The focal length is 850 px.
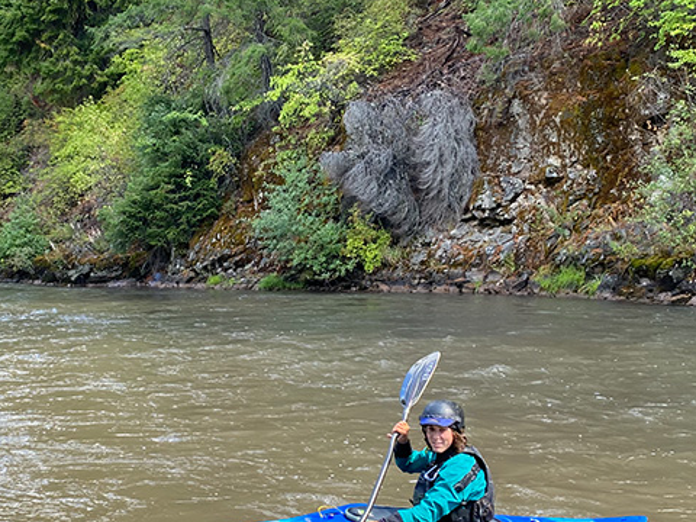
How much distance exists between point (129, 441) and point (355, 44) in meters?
12.9

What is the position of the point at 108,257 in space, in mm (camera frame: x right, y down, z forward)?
(-5973, -85, 20571)

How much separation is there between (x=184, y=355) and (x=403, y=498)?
4913 mm

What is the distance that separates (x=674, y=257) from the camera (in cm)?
1380

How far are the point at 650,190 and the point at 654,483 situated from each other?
840cm

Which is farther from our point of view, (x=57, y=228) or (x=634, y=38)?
(x=57, y=228)

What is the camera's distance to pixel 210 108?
19.8 metres

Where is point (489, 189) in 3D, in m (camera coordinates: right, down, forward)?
(2.51, -1.32, 16.11)

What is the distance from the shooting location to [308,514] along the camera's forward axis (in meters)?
5.34

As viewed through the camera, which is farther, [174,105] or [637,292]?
[174,105]

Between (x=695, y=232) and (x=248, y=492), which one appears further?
(x=695, y=232)

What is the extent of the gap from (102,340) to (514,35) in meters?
9.96

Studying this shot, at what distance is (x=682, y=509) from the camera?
18.3 ft

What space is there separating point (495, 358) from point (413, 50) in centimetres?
1032

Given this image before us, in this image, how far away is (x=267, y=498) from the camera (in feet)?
18.5

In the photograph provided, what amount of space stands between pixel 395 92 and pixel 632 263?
5828 millimetres

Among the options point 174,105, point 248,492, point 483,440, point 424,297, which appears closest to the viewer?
point 248,492

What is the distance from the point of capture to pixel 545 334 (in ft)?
36.8

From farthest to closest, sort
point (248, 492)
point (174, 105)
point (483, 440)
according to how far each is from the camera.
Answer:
point (174, 105), point (483, 440), point (248, 492)

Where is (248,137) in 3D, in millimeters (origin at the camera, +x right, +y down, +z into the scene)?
(-2361, -2931, 19937)

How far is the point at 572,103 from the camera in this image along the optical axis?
1586 centimetres

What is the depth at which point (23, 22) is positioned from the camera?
22.7 meters

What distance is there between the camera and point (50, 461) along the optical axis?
6.27 meters
